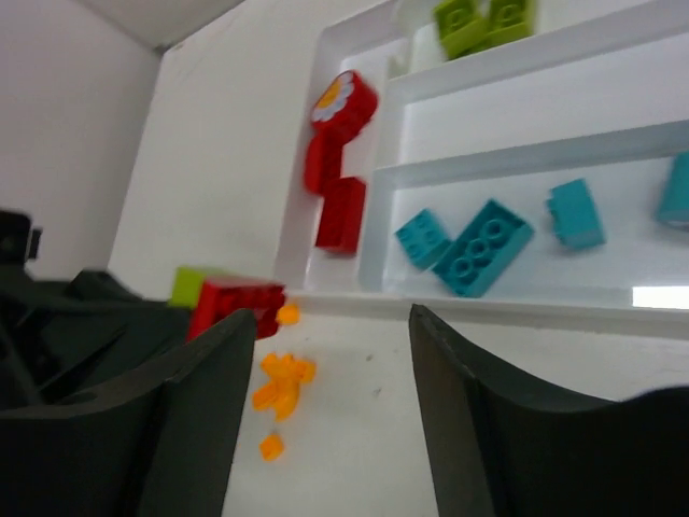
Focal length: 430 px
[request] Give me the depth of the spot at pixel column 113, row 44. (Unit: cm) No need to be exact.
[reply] 77cm
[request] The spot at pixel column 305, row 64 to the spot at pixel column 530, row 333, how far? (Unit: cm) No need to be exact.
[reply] 39cm
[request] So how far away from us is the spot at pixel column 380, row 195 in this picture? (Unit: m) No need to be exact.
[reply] 0.34m
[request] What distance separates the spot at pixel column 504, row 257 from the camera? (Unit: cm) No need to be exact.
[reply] 27cm
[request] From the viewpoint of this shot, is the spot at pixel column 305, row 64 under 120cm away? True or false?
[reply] True
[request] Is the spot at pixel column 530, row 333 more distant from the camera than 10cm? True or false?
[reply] True
